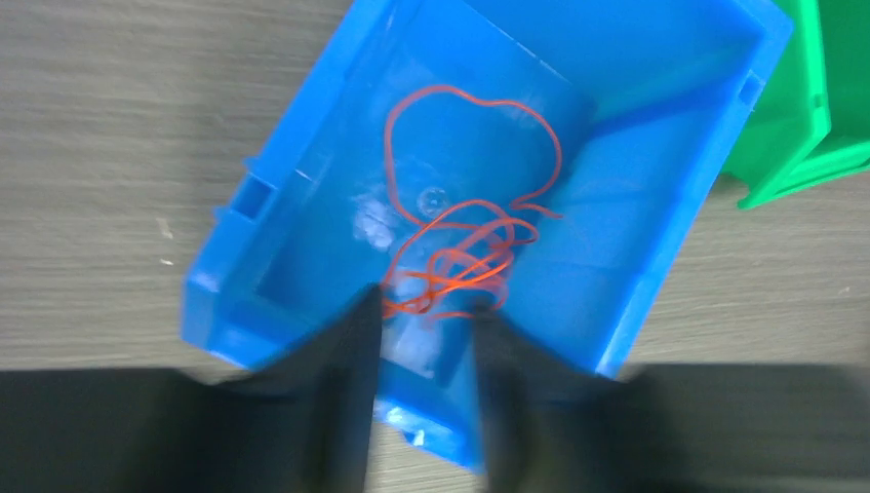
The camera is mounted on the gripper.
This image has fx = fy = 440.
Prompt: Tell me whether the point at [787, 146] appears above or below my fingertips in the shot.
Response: The point at [787, 146] appears above the fingertips in the shot.

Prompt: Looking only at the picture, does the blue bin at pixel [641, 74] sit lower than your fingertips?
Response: No.

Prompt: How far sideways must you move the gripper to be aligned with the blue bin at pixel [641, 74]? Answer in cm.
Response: About 11.4 centimetres to the right.

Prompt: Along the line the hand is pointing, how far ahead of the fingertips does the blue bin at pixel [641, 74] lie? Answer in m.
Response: 0.140 metres more.

